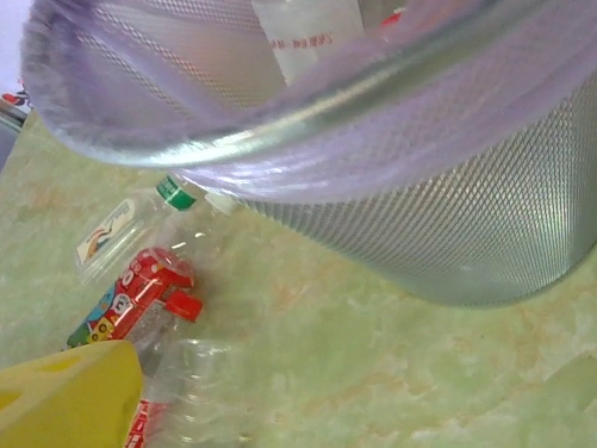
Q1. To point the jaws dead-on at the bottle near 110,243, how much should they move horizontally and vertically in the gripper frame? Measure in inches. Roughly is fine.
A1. 10in to the left, then 7in down.

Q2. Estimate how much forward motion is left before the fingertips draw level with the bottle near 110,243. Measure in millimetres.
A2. 315mm.

